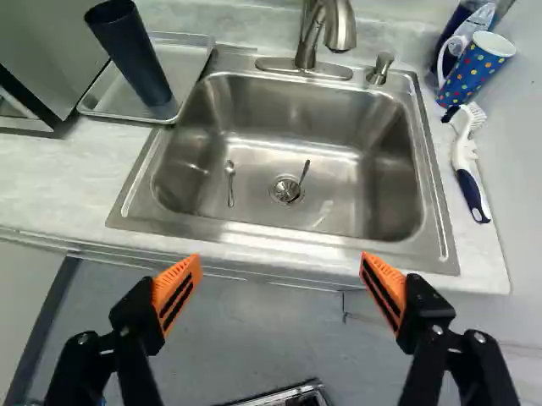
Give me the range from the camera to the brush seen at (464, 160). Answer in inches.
I'd say 15.6 in.
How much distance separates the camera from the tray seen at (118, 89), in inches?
Roughly 17.3 in from the viewpoint.
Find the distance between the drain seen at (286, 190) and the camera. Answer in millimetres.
I'd say 598 mm.
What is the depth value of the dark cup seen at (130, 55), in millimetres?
325 mm or so.
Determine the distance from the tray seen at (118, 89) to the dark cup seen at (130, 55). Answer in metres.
I get 0.160 m.
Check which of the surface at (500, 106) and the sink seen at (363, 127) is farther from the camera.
Probably the sink seen at (363, 127).
